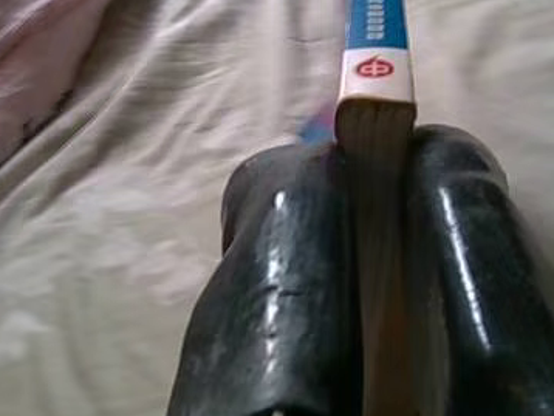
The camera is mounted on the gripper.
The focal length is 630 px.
- pixel (37, 92) further than 30 cm from cam
True or false?
- True
- Distance of pixel (85, 158) from the lens? Round it.
- Roughly 39 cm
- Check whether pixel (547, 150) lies at a greater depth than pixel (477, 25). True or false?
- False
- Need depth of pixel (248, 118) from the camera. Round it.
- Roughly 38 cm
- From where this photo was taken, how far away is pixel (14, 272)? Round it.
- Roughly 34 cm
- Looking at this photo, what's the depth of pixel (92, 334)? Round it.
- Roughly 30 cm
- Give the 3D distance separating pixel (85, 158) and pixel (477, 25). Round it.
- Roughly 26 cm
